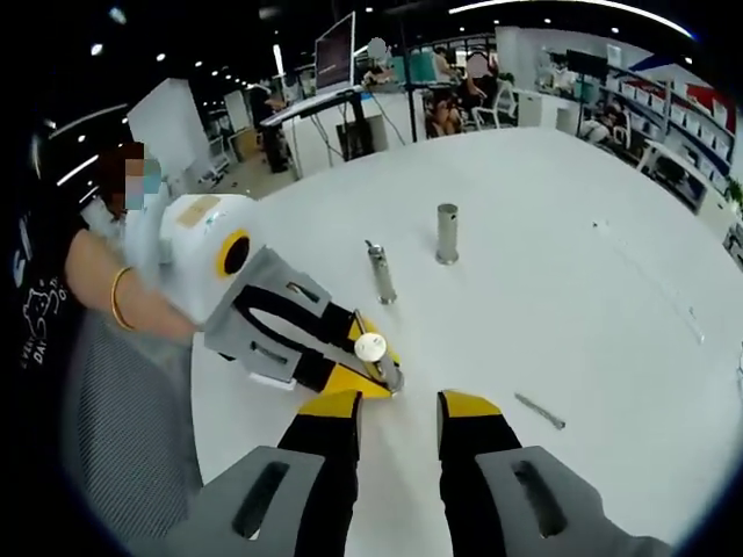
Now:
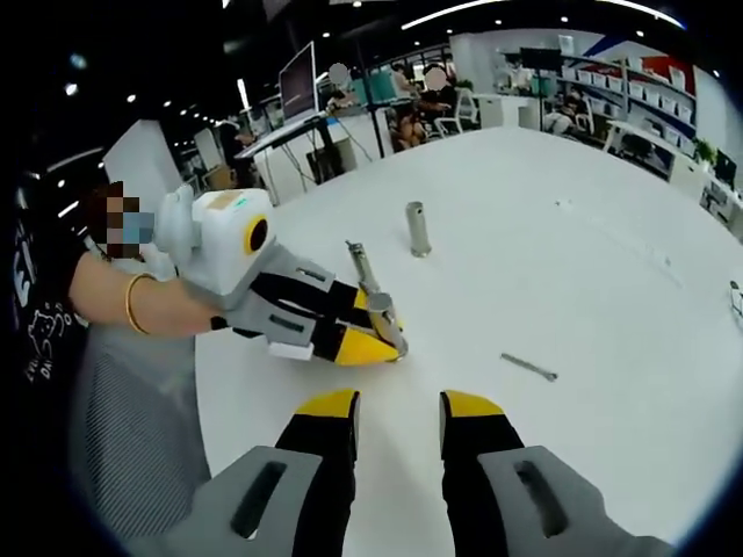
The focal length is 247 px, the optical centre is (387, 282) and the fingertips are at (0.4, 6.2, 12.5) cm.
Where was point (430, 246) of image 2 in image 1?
[457, 254]
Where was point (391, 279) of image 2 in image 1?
[412, 285]
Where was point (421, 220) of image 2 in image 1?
[453, 225]
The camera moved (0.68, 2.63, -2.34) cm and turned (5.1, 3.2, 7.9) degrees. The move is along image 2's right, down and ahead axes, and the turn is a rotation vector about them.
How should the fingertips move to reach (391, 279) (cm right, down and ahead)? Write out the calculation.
Same point in image 1: (412, 285)
Lens distortion: small
Without the rotation = (412, 285) rotated by (-5.1, -3.2, -7.9) degrees = (400, 304)
Parallax in y = 304 - 279 = 25 px
Pixels from centre = 304 - 282 = 22 px
Depth = (focal length × move down - pixels from centre × move ahead) / parallax = (247 × 2.63 - 22 × (-2.34)) / 25 = (649.61 - (-51.48)) / 25 = 701.09 / 25 = 28.0 cm
Right of the camera = (x - centre x) × depth / focal length = (391 - 387) × 28.0 / 247 = 0.5 cm
Down from the camera = (y - centre y) × depth / focal length = (279 - 282) × 28.0 / 247 = -0.3 cm
From the fingertips = (right, down, depth) - fingertips = (0.5, -0.3, 28.0) - (0.4, 6.2, 12.5) = (0.1, -6.5, 15.5) cm
If I closed now, would that point be between the fingertips? no
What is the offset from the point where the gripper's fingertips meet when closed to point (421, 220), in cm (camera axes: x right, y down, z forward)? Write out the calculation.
Same point in image 1: (453, 225)
Lens distortion: small
Without the rotation = (453, 225) rotated by (-5.1, -3.2, -7.9) degrees = (431, 241)
Parallax in y = 241 - 220 = 21 px
Pixels from centre = 241 - 282 = -41 px
Depth = (focal length × move down - pixels from centre × move ahead) / parallax = (247 × 2.63 - (-41) × (-2.34)) / 21 = (649.61 - 95.94) / 21 = 553.67 / 21 = 26.4 cm
Right of the camera ≈ 3.8 cm
Down from the camera ≈ -6.9 cm
From the fingertips = (right, down, depth) - fingertips = (3.8, -6.9, 26.4) - (0.4, 6.2, 12.5) = (3.4, -13.1, 13.9) cm
If I closed now, would that point be between the fingertips? no
